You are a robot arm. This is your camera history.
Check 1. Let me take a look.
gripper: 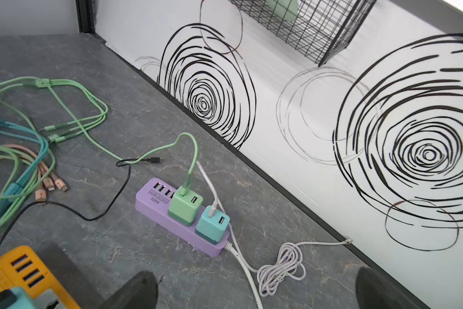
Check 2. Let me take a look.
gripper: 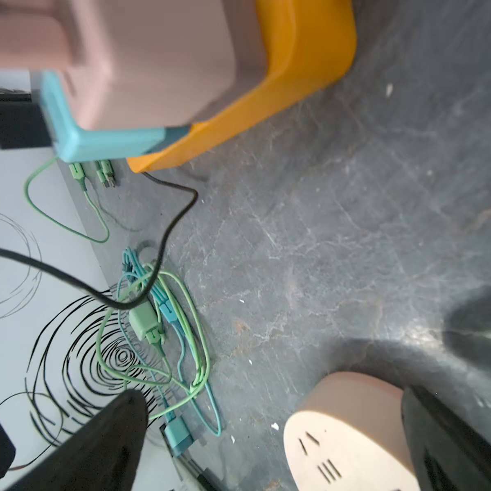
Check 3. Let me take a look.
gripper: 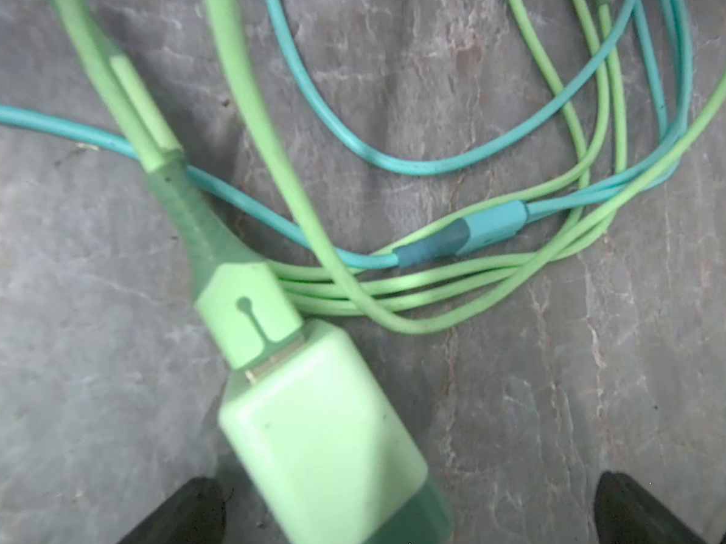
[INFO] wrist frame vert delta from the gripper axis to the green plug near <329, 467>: Up by 2.3 cm
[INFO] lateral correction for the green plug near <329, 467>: Left
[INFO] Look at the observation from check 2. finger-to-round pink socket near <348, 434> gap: 4.1 cm
